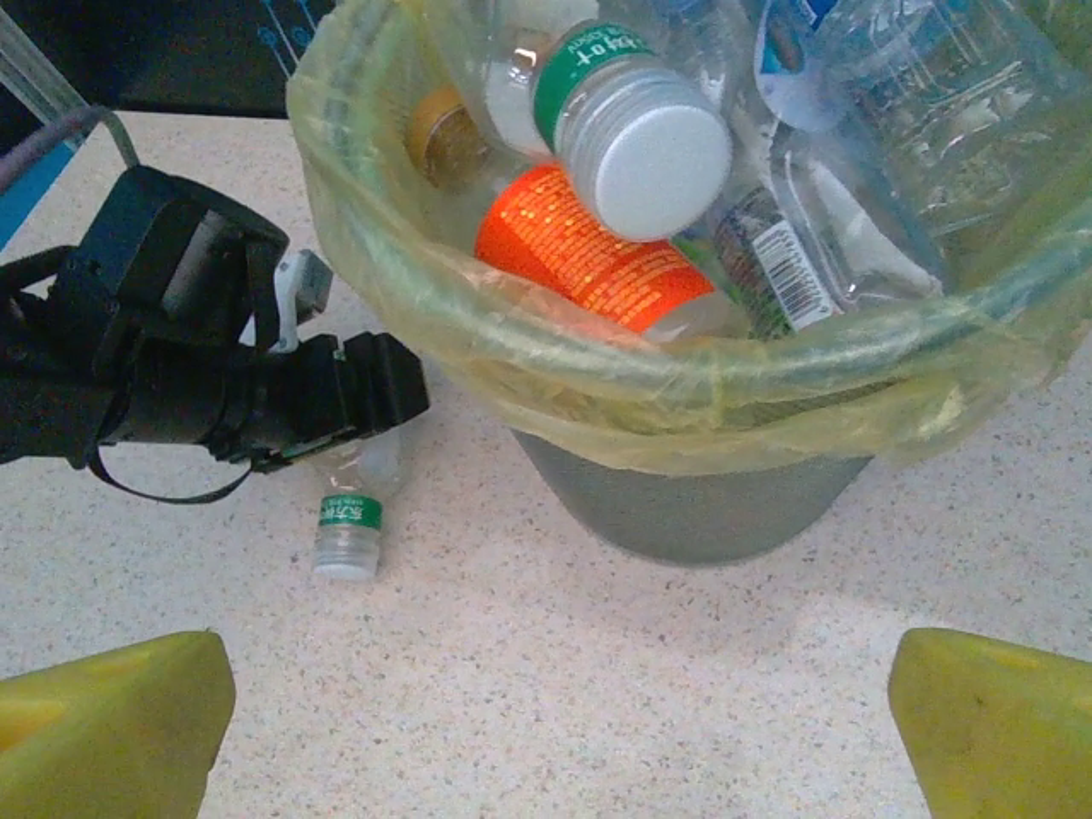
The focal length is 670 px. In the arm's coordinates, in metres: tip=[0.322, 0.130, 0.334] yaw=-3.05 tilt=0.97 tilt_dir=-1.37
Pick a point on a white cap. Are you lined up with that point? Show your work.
White cap: at (645, 149)
Going straight down, the gripper lands at: (646, 754)
Gap right in the image ≈ 0.020 m
Gap up in the image ≈ 0.121 m
Image right, in the arm's axes = (cos(yaw), sin(yaw)) = (cos(-3.05), sin(-3.05)) = (-0.996, -0.091)
Image up, in the arm's axes = (-sin(yaw), cos(yaw)) = (0.091, -0.996)
Move = gap right * image right + gap up * image up = 0.020 * (-0.996, -0.091) + 0.121 * (0.091, -0.996) = (-0.009, -0.122) m
New position = tip + move = (0.322, 0.130) + (-0.009, -0.122) = (0.313, 0.008) m
Distance to move = sqrt((-0.009)^2 + (-0.122)^2) = 0.122 m
Lined up (within 0.02 m)? 0.122 >= 0.02, so no
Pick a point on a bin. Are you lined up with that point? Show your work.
Bin: at (691, 451)
Going straight down, the gripper lands at: (646, 754)
Gap right in the image ≈ 0.026 m
Gap up in the image ≈ 0.067 m
Image right, in the arm's axes = (cos(yaw), sin(yaw)) = (cos(-3.05), sin(-3.05)) = (-0.996, -0.091)
Image up, in the arm's axes = (-sin(yaw), cos(yaw)) = (0.091, -0.996)
Move = gap right * image right + gap up * image up = 0.026 * (-0.996, -0.091) + 0.067 * (0.091, -0.996) = (-0.020, -0.069) m
New position = tip + move = (0.322, 0.130) + (-0.020, -0.069) = (0.302, 0.061) m
Distance to move = sqrt((-0.020)^2 + (-0.069)^2) = 0.072 m
Lined up (within 0.02 m)? 0.072 >= 0.02, so no
